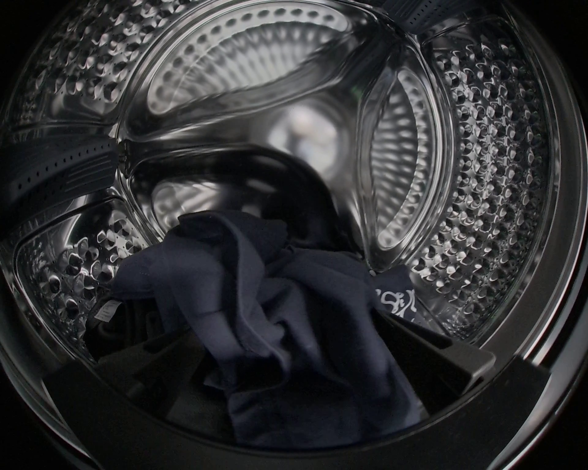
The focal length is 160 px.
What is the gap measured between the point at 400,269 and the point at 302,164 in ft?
0.484

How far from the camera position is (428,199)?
22.0 cm

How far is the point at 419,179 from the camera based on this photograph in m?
0.226

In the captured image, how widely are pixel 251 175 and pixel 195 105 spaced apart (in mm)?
103

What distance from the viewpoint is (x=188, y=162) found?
148 millimetres

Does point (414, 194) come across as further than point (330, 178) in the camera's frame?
Yes

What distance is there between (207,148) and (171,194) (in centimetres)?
7.7

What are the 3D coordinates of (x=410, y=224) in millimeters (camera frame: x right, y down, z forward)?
(207, -18, 242)

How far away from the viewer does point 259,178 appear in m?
0.161

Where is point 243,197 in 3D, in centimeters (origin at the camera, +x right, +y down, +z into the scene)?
(-5.6, -4.2, 17.2)

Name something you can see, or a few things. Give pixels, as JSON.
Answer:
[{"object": "dark navy garment", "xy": [275, 306]}]

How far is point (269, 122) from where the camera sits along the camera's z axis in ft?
0.432

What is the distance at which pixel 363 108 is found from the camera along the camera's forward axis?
125 millimetres

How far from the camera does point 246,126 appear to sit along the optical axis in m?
0.133

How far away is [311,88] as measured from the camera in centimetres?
11.7

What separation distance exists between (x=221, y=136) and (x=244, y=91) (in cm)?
5.2

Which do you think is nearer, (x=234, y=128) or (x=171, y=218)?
(x=234, y=128)

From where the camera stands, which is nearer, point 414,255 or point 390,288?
point 390,288
